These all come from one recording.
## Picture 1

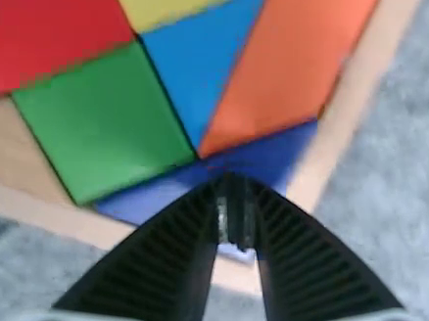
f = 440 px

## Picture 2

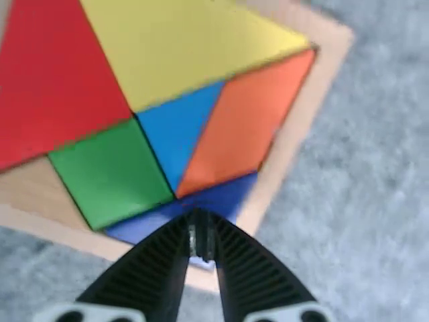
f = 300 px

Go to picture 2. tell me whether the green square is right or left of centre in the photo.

left

